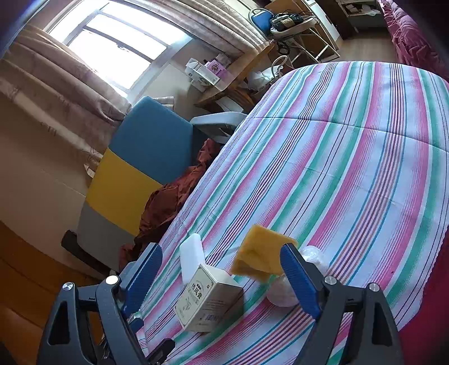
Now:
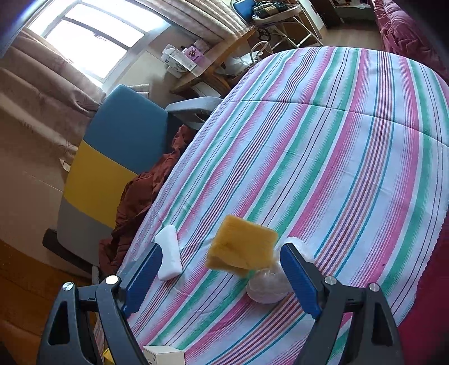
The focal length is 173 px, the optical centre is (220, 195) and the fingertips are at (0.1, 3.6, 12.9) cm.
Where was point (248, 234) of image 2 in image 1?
[271, 242]
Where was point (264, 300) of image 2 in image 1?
[283, 303]
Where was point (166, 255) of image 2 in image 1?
[191, 261]
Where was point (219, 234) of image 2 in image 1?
[245, 241]
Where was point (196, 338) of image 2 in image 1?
[213, 341]
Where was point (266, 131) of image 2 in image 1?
[289, 148]
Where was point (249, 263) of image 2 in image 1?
[271, 268]
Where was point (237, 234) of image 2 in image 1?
[261, 241]
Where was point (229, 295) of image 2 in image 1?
[249, 300]
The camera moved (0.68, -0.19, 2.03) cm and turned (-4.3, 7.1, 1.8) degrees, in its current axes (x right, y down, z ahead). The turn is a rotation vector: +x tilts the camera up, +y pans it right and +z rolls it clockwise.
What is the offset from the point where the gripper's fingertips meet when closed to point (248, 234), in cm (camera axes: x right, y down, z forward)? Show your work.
Match in image 1: (271, 242)
Lens distortion: small
Without the rotation = (271, 242) rotated by (4.3, -7.1, -1.8) degrees = (249, 226)
Disparity in y = 226 - 234 = -8 px, too small to triangulate
Depth ≈ 14.0 cm
Right of the camera = (x - centre x) · depth / focal length = (248 - 220) · 14.0 / 173 = 2.3 cm
Down from the camera = (y - centre y) · depth / focal length = (234 - 195) · 14.0 / 173 = 3.2 cm
Offset = (right, down, depth) - fingertips = (2.3, 3.2, 14.0) - (0.1, 3.6, 12.9) = (2.2, -0.4, 1.1) cm
Between the fingers? maybe
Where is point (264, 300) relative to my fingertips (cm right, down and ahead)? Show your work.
Match in image 1: (283, 303)
Lens distortion: too large to triangulate
Depth ≈ 13.9 cm
Right of the camera ≈ 4.2 cm
Down from the camera ≈ 9.9 cm
Offset = (right, down, depth) - fingertips = (4.2, 9.9, 13.9) - (0.1, 3.6, 12.9) = (4.1, 6.3, 1.0) cm
Between the fingers? no
